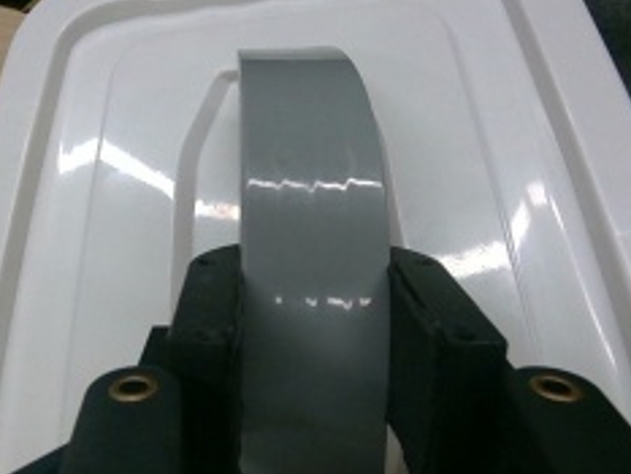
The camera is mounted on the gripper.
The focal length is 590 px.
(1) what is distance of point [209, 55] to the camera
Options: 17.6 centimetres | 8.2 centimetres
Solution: 17.6 centimetres
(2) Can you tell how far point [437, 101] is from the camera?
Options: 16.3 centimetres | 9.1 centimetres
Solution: 16.3 centimetres
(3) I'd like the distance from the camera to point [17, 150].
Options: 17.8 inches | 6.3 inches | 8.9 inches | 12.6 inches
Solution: 6.3 inches
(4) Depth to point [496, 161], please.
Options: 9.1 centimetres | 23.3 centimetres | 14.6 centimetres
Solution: 14.6 centimetres
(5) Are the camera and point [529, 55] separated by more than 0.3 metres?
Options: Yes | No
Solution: No
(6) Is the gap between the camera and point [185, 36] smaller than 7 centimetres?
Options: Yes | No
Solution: No
